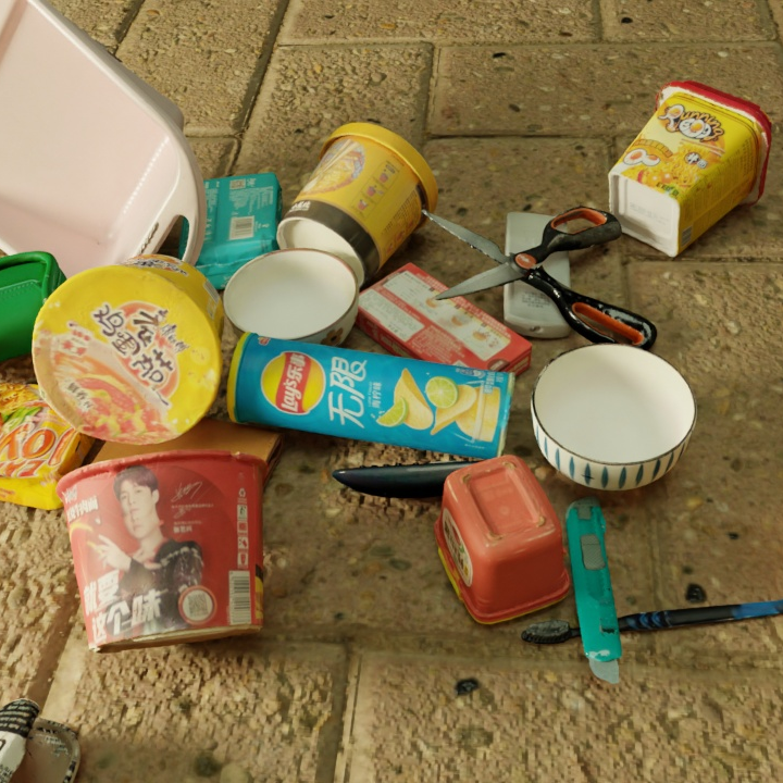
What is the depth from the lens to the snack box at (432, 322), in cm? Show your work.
Edges: (376, 282), (516, 375)
Real size across the line of sight ≈ 14.3 cm
Size in the image = √((516 − 376)² + (375 − 282)²) = 168 px
Focal length ≈ 1000 px
Depth = focal length × real size ÷ size in the image = 1000 × 14.3 ÷ 168 = 85.1 cm
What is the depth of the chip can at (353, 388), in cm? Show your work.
Edges: (229, 375), (509, 419)
Real size across the line of sight ≈ 21.6 cm
Size in the image = √((509 − 229)² + (419 − 375)²) = 283 px
Depth = focal length × real size ÷ size in the image = 1000 × 21.6 ÷ 283 = 76.3 cm
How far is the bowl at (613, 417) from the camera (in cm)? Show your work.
Edges: (531, 417), (695, 417)
Real size across the line of sight ≈ 12.1 cm
Size in the image = 695 − 531 = 164 px
Depth = focal length × real size ÷ size in the image = 1000 × 12.1 ÷ 164 = 73.8 cm
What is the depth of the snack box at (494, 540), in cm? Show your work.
Edges: (475, 462), (525, 614)
Real size across the line of sight ≈ 10.8 cm
Size in the image = √((525 − 475)² + (614 − 462)²) = 160 px
Depth = focal length × real size ÷ size in the image = 1000 × 10.8 ÷ 160 = 67.5 cm
